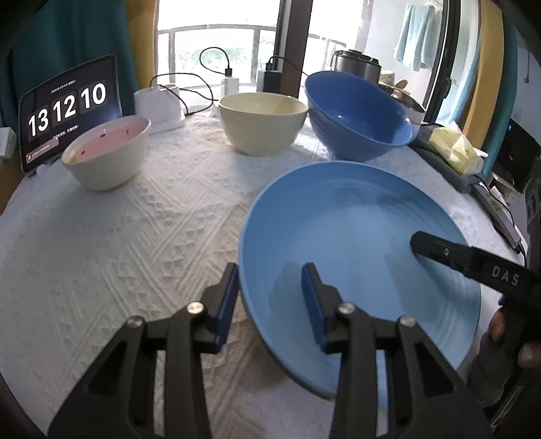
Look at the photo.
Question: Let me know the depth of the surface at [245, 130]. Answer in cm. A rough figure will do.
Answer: 22 cm

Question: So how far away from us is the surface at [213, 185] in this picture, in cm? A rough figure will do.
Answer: 21 cm

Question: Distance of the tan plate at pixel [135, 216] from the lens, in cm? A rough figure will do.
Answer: not found

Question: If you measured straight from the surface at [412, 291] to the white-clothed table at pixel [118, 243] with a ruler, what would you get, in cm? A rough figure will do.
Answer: 25 cm

